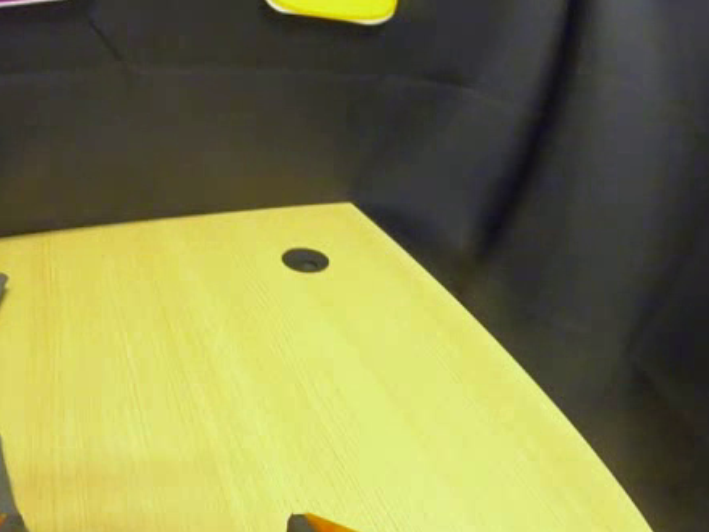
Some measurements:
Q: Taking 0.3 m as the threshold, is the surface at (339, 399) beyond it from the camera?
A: Yes
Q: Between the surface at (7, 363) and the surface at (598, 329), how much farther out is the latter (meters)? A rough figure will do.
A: That's about 0.23 m.
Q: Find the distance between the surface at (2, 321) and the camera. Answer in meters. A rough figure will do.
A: It's 0.40 m away.
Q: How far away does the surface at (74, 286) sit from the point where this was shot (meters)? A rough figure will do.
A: 0.47 m, roughly.
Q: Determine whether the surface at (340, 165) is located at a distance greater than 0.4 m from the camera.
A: Yes
